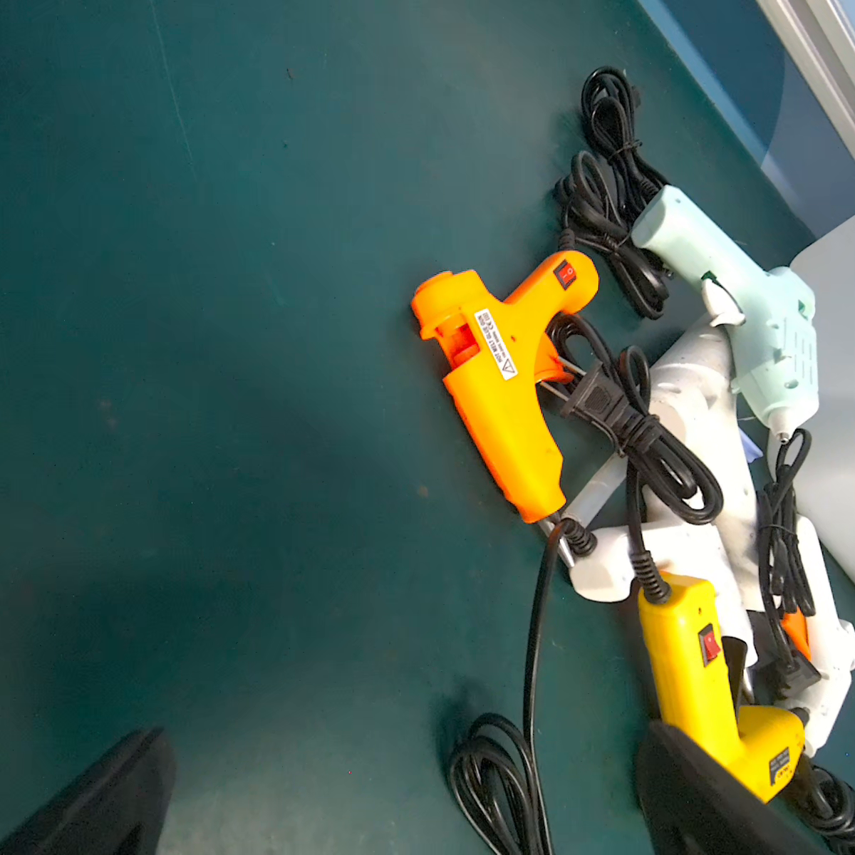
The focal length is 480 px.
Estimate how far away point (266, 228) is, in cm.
16.6
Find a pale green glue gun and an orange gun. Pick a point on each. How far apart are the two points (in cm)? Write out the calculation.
Pale green glue gun: pixel (759, 304), depth ≈ 23.3 cm
Orange gun: pixel (494, 340), depth ≈ 18.2 cm
Difference across the image ≈ 14.1 cm
Depth difference = 23.3 - 18.2 = 5.1 cm
Distance = sqrt(difference across the image^2 + depth difference^2) = sqrt(14.1^2 + 5.1^2) = 15.0 cm
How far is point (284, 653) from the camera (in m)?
0.14
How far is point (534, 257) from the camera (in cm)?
23.8
